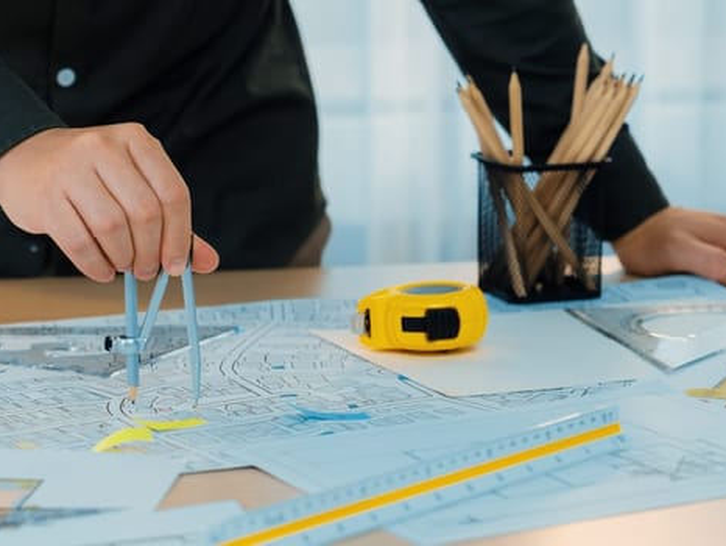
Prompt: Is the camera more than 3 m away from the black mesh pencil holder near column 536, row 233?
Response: No.

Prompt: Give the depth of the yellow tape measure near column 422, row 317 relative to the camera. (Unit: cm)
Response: Around 155.2 cm.

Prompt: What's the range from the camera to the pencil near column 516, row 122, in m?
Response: Around 1.731 m.

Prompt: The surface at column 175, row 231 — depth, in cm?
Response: Around 145.3 cm.

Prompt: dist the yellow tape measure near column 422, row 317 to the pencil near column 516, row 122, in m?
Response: Around 0.234 m.

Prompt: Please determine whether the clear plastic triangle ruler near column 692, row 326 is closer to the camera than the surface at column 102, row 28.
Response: Yes.

